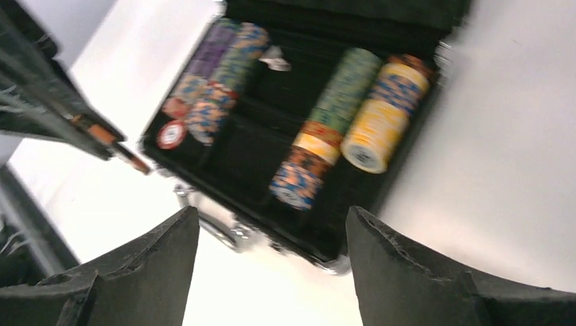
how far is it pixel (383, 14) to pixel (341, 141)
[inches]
5.0 inches
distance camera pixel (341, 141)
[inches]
12.3 inches
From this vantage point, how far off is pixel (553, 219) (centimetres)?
25.5 centimetres
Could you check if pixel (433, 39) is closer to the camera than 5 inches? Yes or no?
No
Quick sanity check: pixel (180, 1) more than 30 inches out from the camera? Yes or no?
No
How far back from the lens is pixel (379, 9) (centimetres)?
32.7 centimetres
